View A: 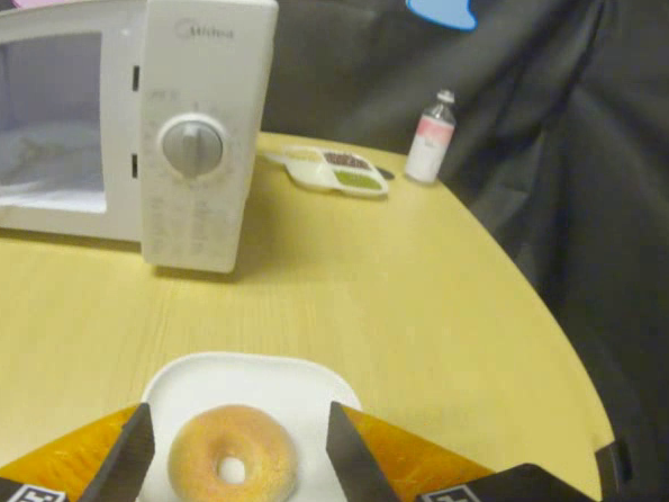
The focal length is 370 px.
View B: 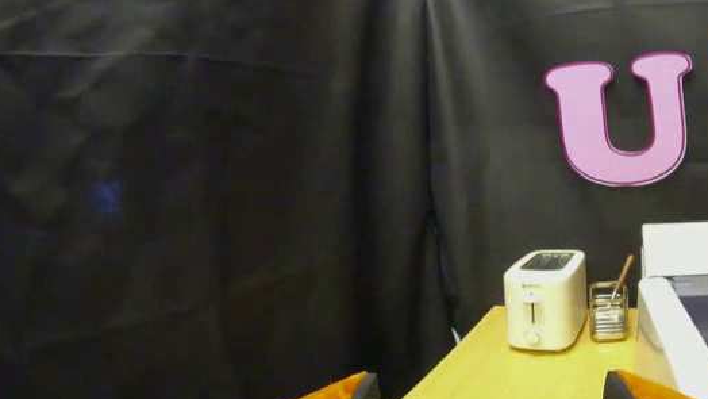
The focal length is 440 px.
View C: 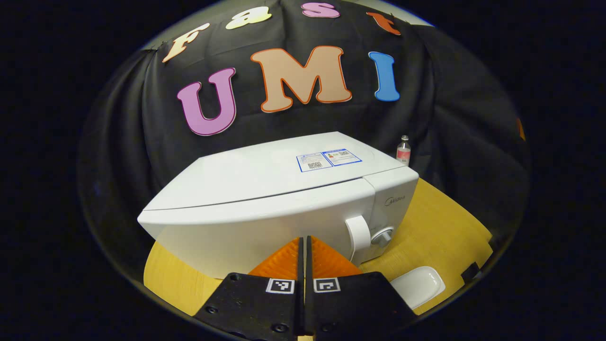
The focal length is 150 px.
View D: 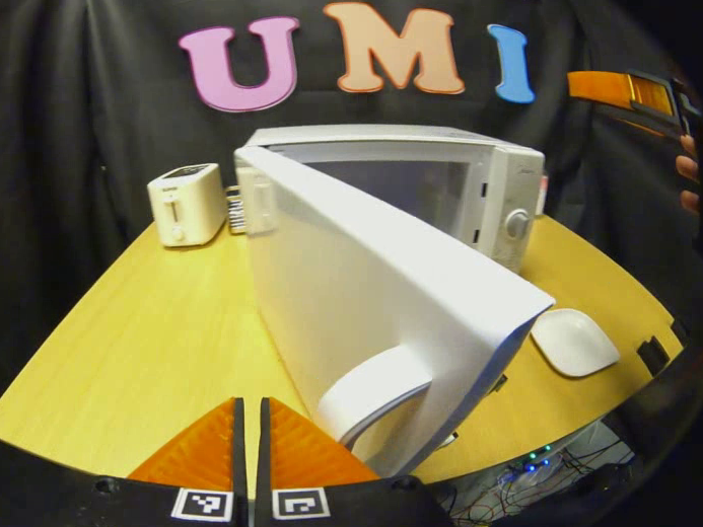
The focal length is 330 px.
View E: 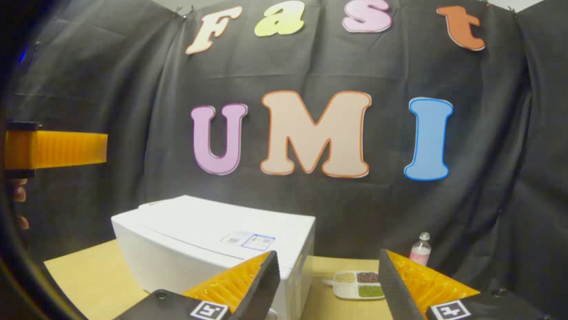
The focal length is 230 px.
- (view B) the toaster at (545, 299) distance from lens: 0.630 metres
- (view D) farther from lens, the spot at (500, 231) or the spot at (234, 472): the spot at (500, 231)
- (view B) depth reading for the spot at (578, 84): 0.799 metres
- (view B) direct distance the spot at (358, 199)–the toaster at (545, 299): 0.430 metres
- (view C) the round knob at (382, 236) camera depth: 0.181 metres
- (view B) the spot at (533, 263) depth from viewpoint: 0.713 metres
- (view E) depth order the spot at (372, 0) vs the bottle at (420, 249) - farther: the spot at (372, 0)
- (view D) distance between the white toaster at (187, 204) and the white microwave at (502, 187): 0.542 metres
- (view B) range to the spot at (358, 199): 0.886 metres
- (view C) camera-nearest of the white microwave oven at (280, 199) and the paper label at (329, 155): the white microwave oven
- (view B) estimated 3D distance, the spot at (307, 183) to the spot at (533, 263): 0.433 metres
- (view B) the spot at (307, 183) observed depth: 0.769 metres
